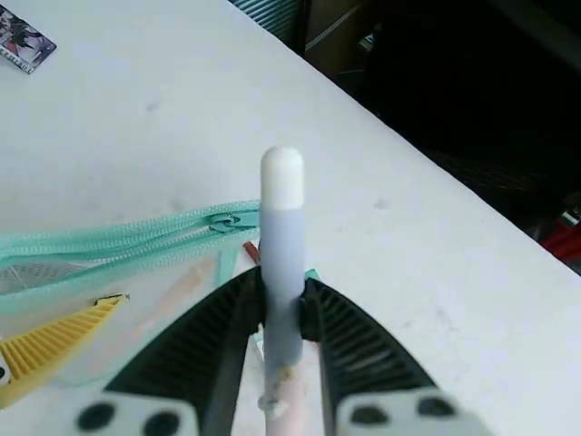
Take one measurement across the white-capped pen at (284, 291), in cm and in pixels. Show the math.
Real size ≈ 1.2 cm
Edge pixels: (265, 291), (302, 291)
Size in pixels = 302 - 265 = 37 px
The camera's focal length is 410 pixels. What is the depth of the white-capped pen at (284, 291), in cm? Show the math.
Distance from the camera = focal length * real size / size in pixels = 410 * 1.2 / 37 = 13.3 cm
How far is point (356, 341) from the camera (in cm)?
10.1
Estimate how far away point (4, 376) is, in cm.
17.5
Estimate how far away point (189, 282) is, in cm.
37.1
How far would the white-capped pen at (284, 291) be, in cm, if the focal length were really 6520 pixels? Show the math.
Distance from the camera = focal length * real size / size in pixels = 6520 * 1.2 / 37 = 211.5 cm
